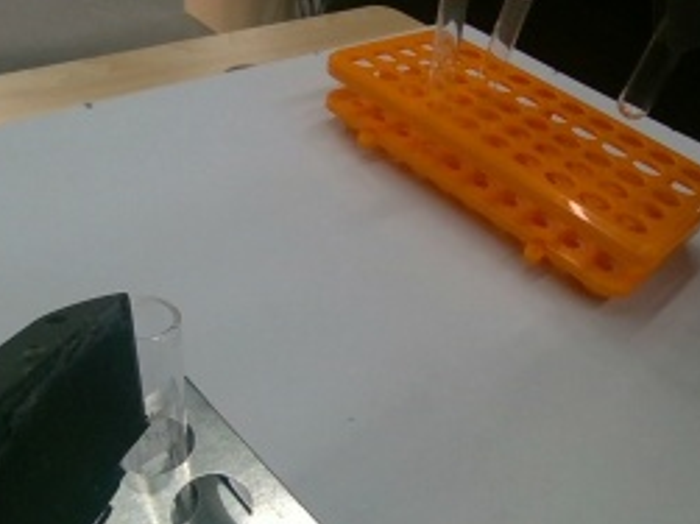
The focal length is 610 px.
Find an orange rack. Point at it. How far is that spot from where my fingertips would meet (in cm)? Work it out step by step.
Where the fingertips would meet: at (427, 314), depth: about 11.2 cm
Orange rack: at (600, 199), depth: about 32.8 cm
Forward = object depth - fingertip depth = 32.8 - 11.2 = 21.6 cm
Right of the fingertips: about 11.3 cm
Down from the fingertips: about -5.9 cm
Distance = sqrt(forward^2 + right^2 + down^2) = sqrt(21.6^2 + 11.3^2 + (-5.9)^2) = 25.1 cm
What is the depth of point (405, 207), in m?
0.373
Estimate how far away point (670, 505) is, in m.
0.252
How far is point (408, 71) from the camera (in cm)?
41.0
